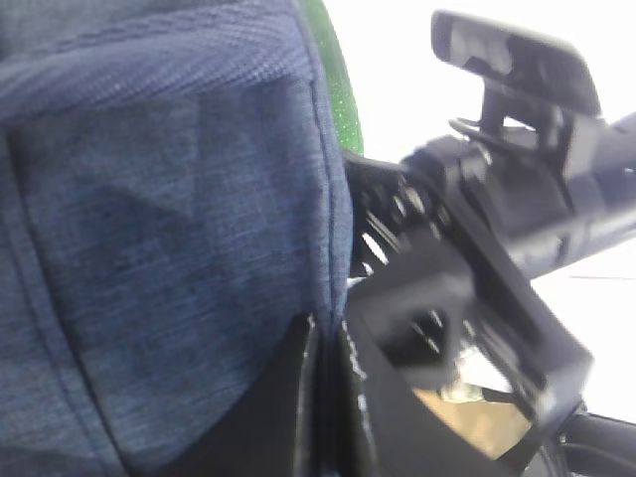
**Point [244, 433] and the lunch bag at [149, 199]: which one is nearer to the camera?**
point [244, 433]

**Okay, point [430, 443] versus point [239, 232]: which one's closer to the camera?**
point [430, 443]

**depth of point [344, 417]**
0.098 m

**how far apart point [344, 417] and the lunch bag at [149, 199]**
0.064 m

**What's the camera's distance to point [266, 252]?**
0.119 m

**How far away from the viewer does point [269, 455] sit?**
0.070 m

